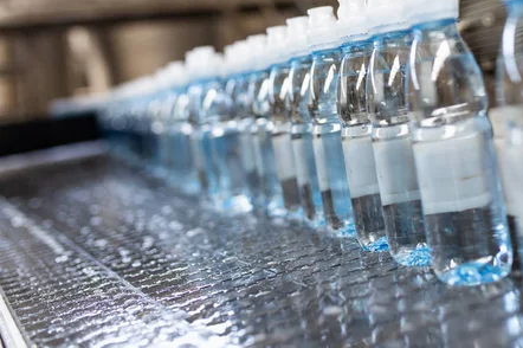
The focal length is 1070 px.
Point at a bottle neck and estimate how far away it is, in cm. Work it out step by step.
Pixel: (436, 30)
Opposite edges: (413, 31), (457, 29)
Apparent size = √((457 − 413)² + (31 − 29)²) = 44 px
True size ≈ 2.7 cm
Depth = focal length × true size / apparent size = 1070 × 2.7 / 44 = 65.7 cm
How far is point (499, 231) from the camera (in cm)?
65.3
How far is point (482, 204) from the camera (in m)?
0.65
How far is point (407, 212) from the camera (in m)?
0.71
